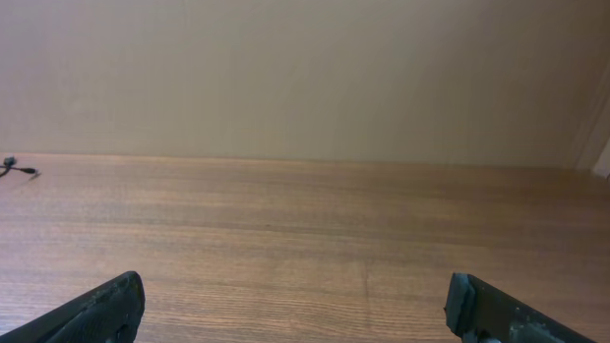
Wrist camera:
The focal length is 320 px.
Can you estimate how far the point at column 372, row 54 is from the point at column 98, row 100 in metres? Straight line: 0.514 m.
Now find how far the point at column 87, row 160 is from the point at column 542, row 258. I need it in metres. Roughly 0.760 m in a straight line.
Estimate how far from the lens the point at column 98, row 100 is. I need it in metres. Roughly 0.597 m from the viewpoint.
